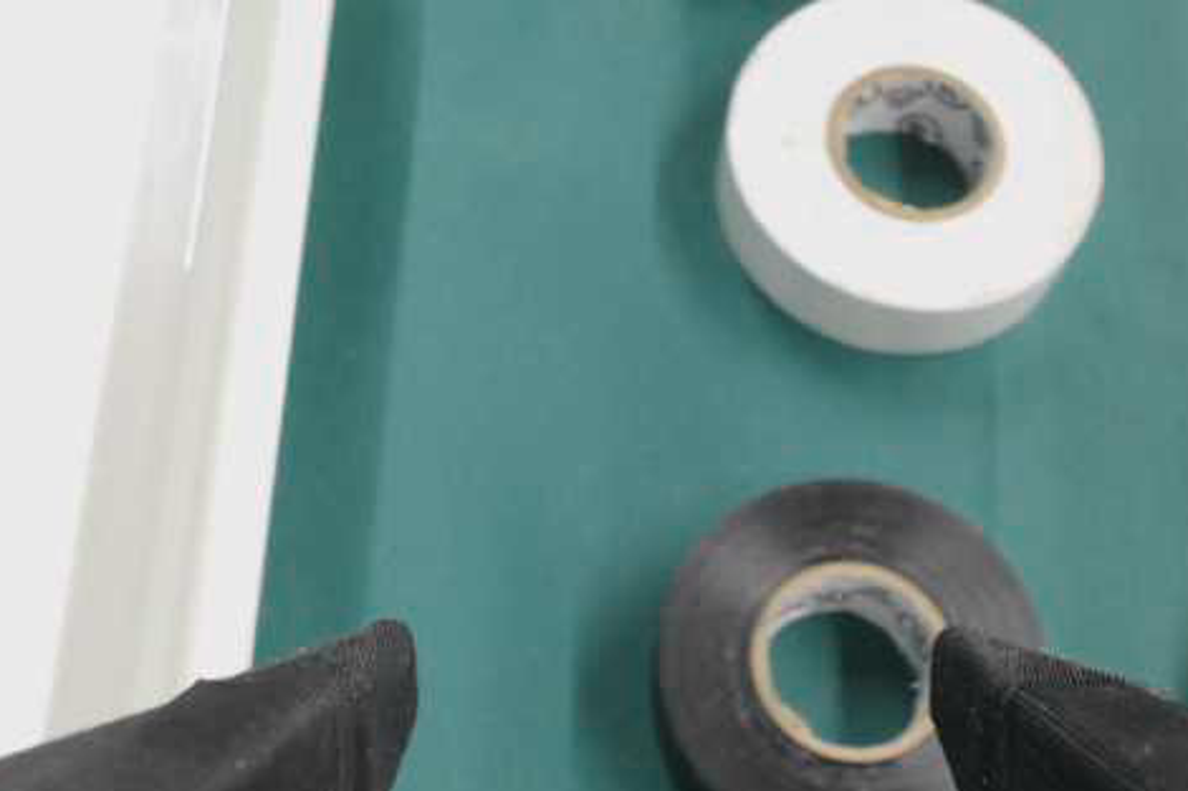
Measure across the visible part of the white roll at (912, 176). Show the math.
Real span ≈ 7.6 cm
Endpoints: (719, 176), (1100, 176)
Span in pixels = 1100 - 719 = 381 px
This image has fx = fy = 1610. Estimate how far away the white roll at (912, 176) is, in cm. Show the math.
Distance = focal length * real span / span in pixels = 1610 * 7.6 / 381 = 32.1 cm
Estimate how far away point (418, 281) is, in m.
0.32
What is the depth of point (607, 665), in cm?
29.6
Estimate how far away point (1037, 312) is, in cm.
33.0
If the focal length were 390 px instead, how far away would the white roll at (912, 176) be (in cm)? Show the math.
Distance = focal length * real span / span in pixels = 390 * 7.6 / 381 = 7.8 cm
